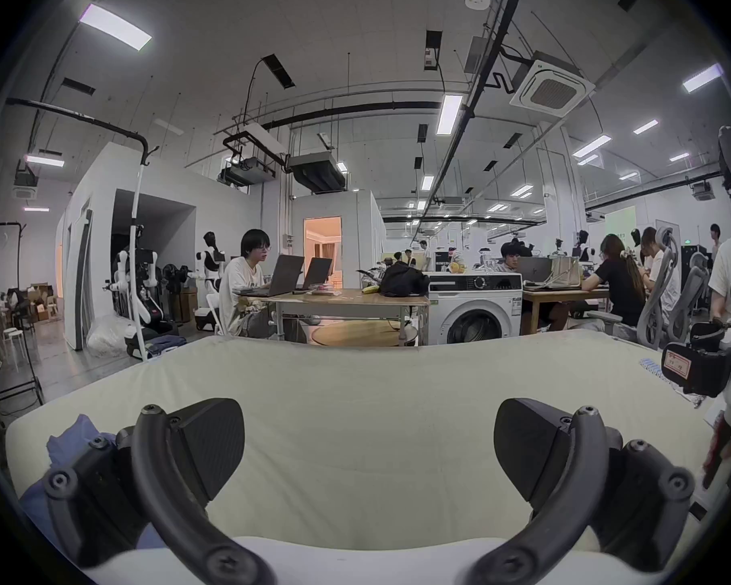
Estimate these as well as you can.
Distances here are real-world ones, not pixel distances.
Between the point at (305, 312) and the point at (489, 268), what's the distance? about 116 centimetres
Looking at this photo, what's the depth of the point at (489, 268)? about 131 centimetres
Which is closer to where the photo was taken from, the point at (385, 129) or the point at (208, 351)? the point at (208, 351)
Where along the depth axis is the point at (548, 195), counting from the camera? about 469 centimetres
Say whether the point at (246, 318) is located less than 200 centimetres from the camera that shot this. yes
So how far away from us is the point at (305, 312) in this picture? about 130 centimetres
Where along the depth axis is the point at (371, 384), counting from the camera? about 58 centimetres
